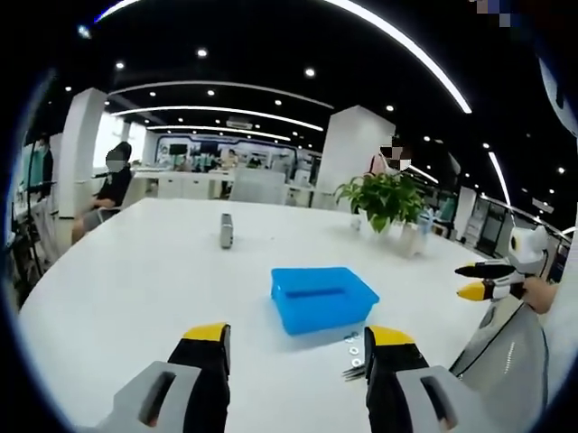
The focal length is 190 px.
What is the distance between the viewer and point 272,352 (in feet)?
0.731

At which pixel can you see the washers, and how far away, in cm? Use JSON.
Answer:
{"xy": [349, 339], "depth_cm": 26.6}

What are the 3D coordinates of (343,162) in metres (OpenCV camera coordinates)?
(0.762, -1.242, 3.058)

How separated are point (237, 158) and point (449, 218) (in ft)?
16.146

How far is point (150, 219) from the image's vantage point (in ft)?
1.831

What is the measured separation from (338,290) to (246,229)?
405 mm

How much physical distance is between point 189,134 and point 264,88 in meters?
3.041

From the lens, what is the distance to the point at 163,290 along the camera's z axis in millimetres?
272

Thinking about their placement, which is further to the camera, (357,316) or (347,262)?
(347,262)

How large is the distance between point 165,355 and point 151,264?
24.8 cm

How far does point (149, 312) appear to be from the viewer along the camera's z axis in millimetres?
214

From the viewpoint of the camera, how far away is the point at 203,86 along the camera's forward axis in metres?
2.574

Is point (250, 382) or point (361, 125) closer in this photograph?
point (250, 382)

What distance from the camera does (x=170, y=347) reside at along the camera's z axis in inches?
6.93

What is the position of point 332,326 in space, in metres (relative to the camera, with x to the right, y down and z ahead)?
(0.054, 0.148, 0.281)

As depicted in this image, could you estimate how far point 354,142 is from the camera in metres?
2.839

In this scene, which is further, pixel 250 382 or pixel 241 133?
pixel 241 133

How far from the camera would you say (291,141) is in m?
4.778
